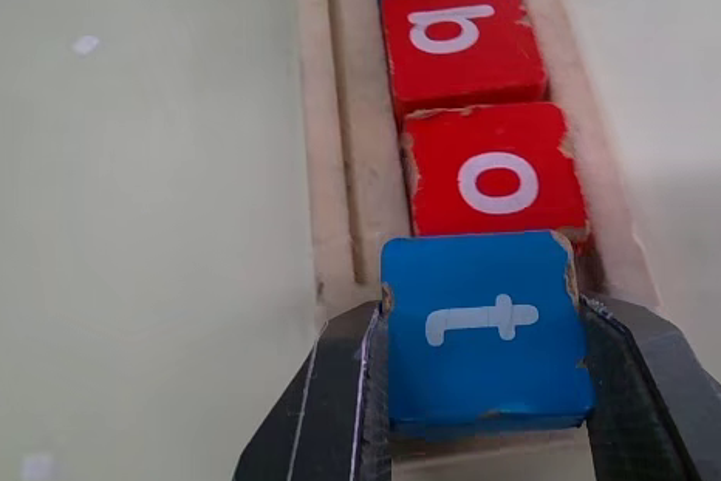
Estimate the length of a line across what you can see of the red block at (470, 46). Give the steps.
Real span ~ 3.1 cm
Opposite edges: (389, 57), (534, 38)
Span in pixels = sqrt((534 - 389)**2 + (57 - 38)**2) = 146 px
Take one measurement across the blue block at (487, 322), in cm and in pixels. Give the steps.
Real span ~ 3.1 cm
Opposite edges: (483, 236), (492, 430)
Span in pixels = sqrt((492 - 483)**2 + (430 - 236)**2) = 194 px
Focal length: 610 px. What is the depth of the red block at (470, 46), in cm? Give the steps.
Distance from the camera = focal length * real span / span in pixels = 610 * 3.1 / 146 = 13.0 cm
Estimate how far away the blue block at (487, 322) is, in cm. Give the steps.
Distance from the camera = focal length * real span / span in pixels = 610 * 3.1 / 194 = 9.7 cm
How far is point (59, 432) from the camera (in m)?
0.110
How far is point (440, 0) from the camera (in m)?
0.135
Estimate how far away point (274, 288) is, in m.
0.119
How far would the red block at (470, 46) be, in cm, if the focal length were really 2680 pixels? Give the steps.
Distance from the camera = focal length * real span / span in pixels = 2680 * 3.1 / 146 = 56.9 cm
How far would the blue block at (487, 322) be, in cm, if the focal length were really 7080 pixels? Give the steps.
Distance from the camera = focal length * real span / span in pixels = 7080 * 3.1 / 194 = 113.1 cm
